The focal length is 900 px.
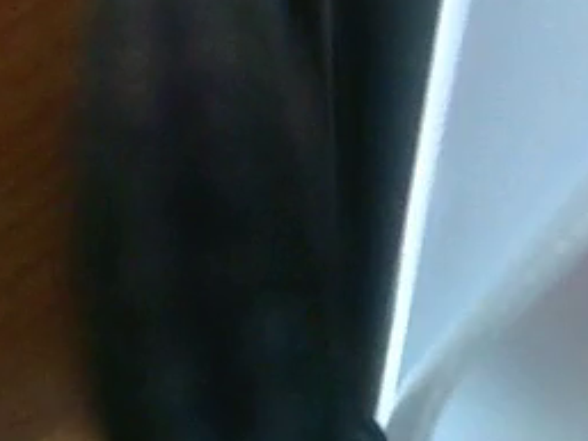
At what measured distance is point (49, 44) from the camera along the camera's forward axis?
2.57 inches

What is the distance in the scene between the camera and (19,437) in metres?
0.09

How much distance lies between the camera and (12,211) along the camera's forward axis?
0.07m

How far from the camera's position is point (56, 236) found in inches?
3.02

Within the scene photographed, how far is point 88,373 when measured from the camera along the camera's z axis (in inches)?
3.57

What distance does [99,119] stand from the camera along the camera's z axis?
0.07 m

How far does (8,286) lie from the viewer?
2.95 inches

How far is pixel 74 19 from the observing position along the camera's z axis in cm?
6.6
